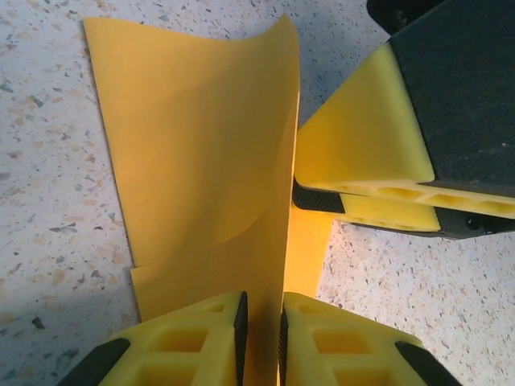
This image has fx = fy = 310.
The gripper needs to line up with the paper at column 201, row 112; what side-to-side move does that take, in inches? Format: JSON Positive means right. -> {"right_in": -1.0}
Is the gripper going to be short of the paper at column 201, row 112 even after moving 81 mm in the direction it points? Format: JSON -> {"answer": false}
